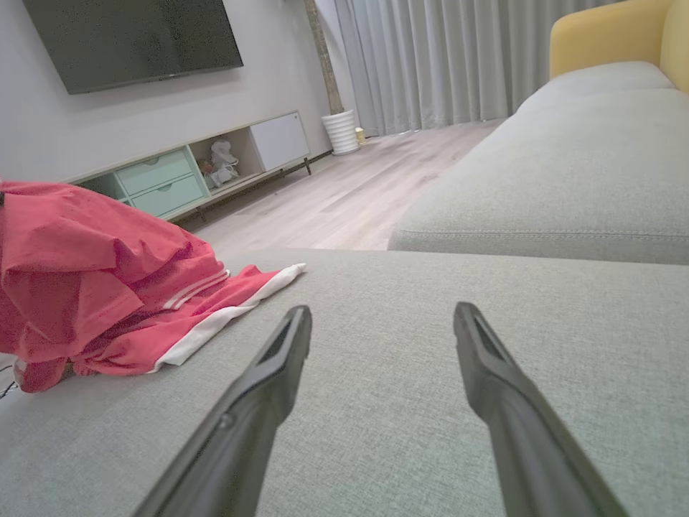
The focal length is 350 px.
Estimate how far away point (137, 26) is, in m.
1.95
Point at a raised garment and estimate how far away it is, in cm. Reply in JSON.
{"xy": [75, 273], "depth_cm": 30.6}
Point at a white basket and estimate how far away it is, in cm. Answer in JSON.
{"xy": [341, 132], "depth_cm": 338.8}
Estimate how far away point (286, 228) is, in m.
1.84
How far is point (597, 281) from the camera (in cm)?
29.1
